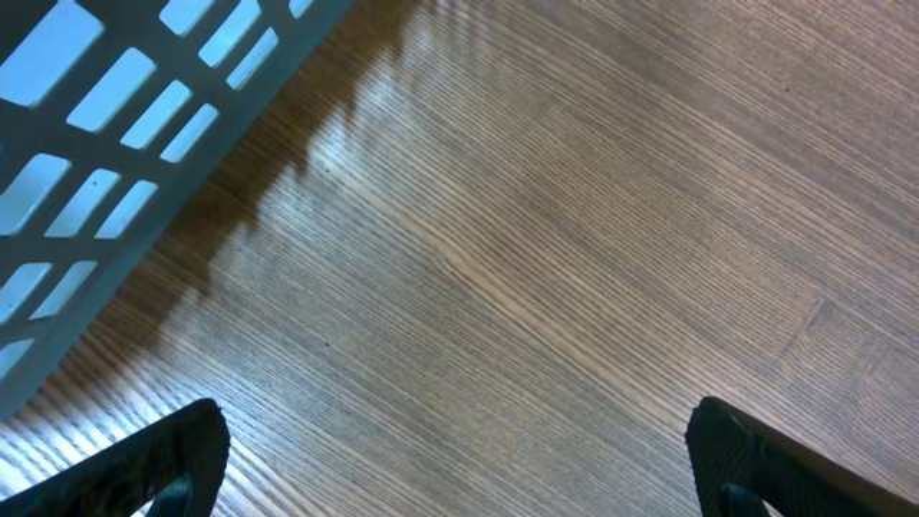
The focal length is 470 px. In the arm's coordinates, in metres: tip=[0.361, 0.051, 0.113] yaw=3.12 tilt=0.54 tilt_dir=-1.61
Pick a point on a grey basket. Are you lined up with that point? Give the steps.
Grey basket: at (141, 79)
Going straight down, the gripper lands at: (456, 354)
Offset right in the picture ≈ -0.095 m
Offset up in the picture ≈ 0.090 m
Picture right, in the arm's axes = (cos(yaw), sin(yaw)) = (cos(3.12), sin(3.12)) = (-1.000, 0.022)
Picture up, in the arm's axes = (-sin(yaw), cos(yaw)) = (-0.022, -1.000)
Move = offset right × picture right + offset up × picture up = -0.095 × (-1.000, 0.022) + 0.090 × (-0.022, -1.000) = (0.093, -0.092) m
New position = tip + move = (0.361, 0.051) + (0.093, -0.092) = (0.454, -0.041) m
Distance to move = √(0.093² + (-0.092)²) = 0.131 m
Lined up (within 0.02 m)? 0.131 ≥ 0.02, so no
